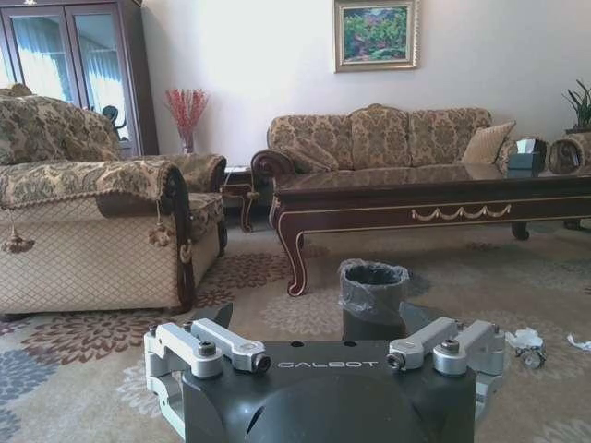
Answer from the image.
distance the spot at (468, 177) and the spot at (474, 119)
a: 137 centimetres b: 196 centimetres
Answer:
b
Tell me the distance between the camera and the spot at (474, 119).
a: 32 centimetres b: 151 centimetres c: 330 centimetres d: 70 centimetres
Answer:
c
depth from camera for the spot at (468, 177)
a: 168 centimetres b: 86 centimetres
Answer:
a
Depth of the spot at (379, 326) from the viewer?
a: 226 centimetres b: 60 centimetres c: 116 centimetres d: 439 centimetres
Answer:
c
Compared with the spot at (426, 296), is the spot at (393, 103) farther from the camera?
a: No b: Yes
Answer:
b
